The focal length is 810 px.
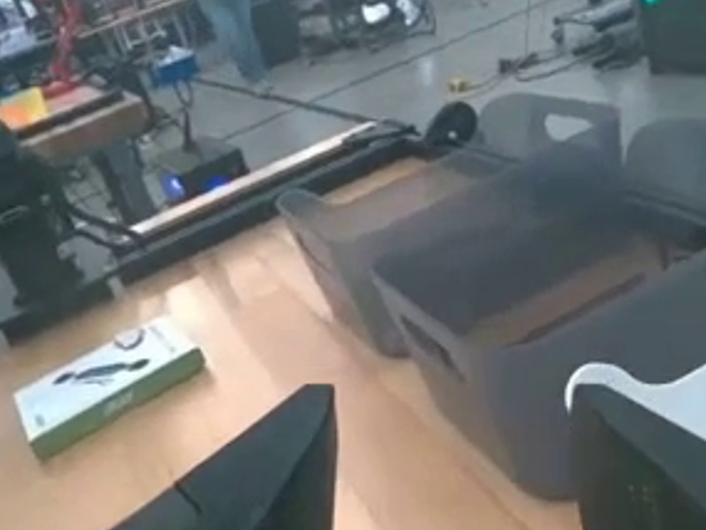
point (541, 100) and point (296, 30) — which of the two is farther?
point (296, 30)

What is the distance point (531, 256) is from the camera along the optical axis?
46.5cm

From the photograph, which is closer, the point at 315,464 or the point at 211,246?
the point at 315,464

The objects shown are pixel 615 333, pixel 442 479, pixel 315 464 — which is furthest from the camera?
pixel 442 479

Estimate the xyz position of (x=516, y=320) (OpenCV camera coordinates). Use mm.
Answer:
(92, 32, 450)

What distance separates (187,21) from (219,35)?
0.552 feet

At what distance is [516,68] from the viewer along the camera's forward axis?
3.519 m

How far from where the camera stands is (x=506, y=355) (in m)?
0.288

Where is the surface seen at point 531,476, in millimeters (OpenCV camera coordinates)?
(71, 84, 315)

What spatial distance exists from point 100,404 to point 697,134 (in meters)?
0.381

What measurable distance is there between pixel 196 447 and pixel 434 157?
0.407m

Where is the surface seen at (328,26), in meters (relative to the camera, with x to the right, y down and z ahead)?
(-0.123, -1.234, 4.227)

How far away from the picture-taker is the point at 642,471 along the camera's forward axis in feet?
0.265

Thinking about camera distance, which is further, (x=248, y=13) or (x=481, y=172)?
(x=248, y=13)

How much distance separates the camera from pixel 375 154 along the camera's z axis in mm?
792

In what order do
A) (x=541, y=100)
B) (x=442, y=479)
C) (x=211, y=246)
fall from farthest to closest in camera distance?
(x=211, y=246) > (x=541, y=100) > (x=442, y=479)

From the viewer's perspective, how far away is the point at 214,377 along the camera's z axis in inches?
20.15

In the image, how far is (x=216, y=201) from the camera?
31.42 inches

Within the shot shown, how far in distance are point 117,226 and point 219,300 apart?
0.179m

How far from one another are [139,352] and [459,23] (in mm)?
3803

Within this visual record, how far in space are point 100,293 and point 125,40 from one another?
11.660 ft

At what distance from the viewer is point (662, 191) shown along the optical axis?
44.7cm

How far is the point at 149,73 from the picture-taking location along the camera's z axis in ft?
13.253
